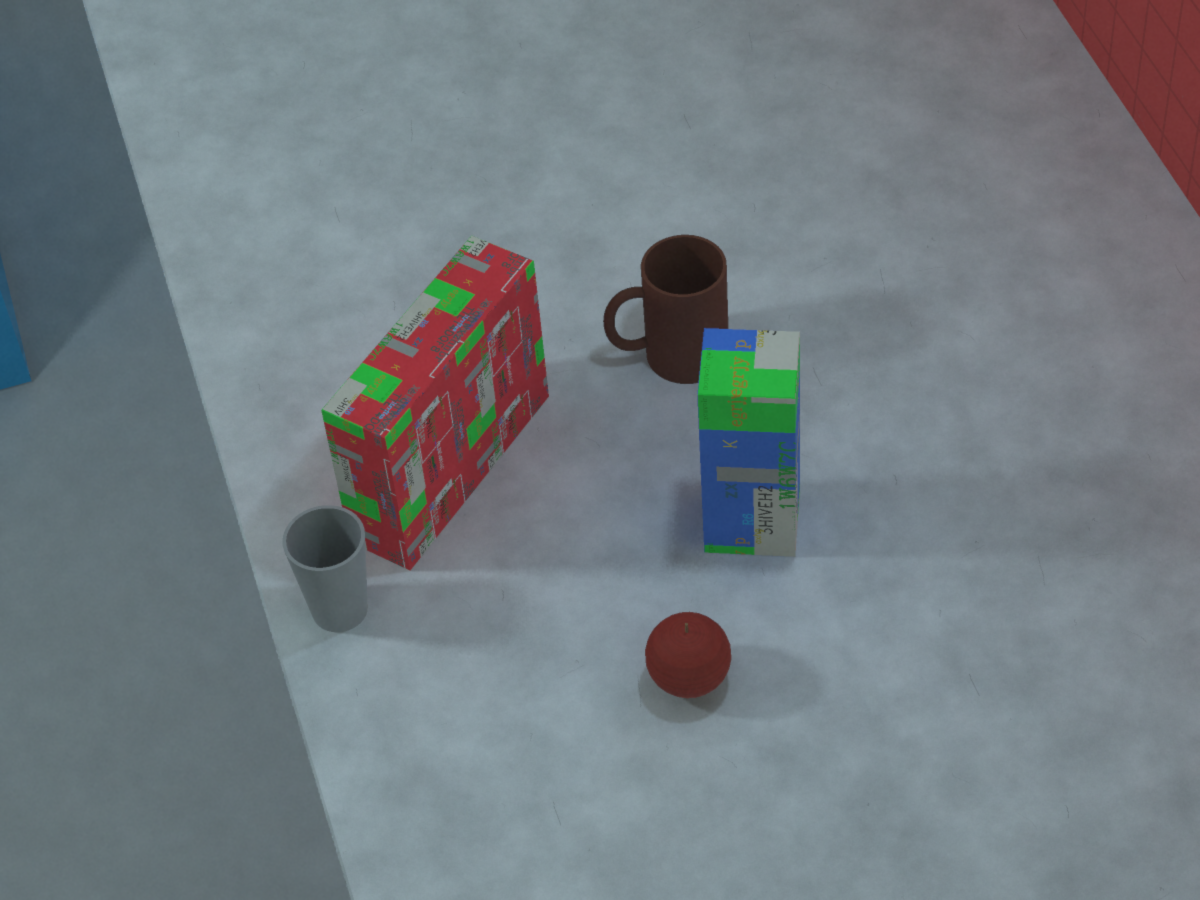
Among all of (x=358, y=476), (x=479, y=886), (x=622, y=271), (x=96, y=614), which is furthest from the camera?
(x=96, y=614)

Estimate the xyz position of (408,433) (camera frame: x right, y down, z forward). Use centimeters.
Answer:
(-15.1, -1.3, 205.5)

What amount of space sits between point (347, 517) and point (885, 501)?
45.0cm

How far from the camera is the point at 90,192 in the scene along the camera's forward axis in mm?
3533

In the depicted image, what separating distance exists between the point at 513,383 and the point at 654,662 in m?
0.30

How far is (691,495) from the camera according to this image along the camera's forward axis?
7.182 feet

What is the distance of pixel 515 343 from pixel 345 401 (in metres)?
0.18

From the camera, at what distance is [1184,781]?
1.98 meters

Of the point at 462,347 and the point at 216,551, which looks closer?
the point at 462,347

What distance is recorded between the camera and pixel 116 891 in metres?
2.83

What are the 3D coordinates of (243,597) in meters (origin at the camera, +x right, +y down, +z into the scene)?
(-0.421, 0.174, 3.078)

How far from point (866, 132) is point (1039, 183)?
172mm

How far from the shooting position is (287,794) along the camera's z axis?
2899 mm

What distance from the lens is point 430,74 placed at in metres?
2.54

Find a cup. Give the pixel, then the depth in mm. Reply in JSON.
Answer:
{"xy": [329, 565], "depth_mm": 2125}

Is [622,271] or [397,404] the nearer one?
[397,404]

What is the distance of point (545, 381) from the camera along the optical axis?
2249 mm

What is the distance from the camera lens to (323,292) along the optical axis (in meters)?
2.36

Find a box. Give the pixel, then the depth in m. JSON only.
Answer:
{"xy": [750, 441], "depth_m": 2.032}
